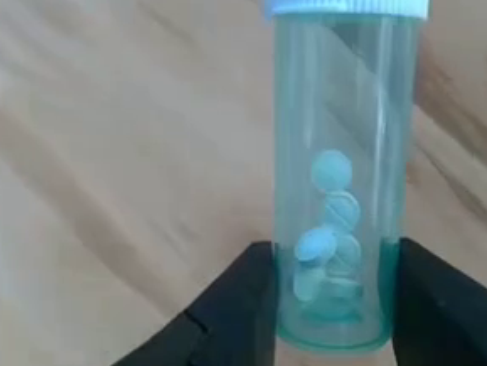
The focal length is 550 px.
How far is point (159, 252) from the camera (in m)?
0.17
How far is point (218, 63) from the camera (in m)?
0.17
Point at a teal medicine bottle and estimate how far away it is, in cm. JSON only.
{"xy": [347, 9], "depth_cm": 8.7}
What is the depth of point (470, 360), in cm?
6.4
